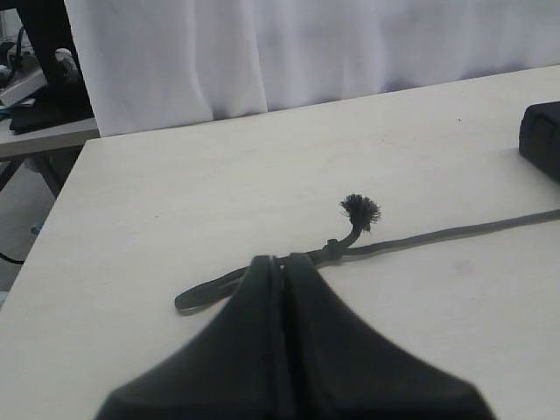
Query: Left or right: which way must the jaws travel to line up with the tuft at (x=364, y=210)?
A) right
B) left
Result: A
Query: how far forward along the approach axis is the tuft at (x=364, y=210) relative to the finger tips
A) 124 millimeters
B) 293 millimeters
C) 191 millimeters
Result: B
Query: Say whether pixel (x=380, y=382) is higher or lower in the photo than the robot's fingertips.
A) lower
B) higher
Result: A
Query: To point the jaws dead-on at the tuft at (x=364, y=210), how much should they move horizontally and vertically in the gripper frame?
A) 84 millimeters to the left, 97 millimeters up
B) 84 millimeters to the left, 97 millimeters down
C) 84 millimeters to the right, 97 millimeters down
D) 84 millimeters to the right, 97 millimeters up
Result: C
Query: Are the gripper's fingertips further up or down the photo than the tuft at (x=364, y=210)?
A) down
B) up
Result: A
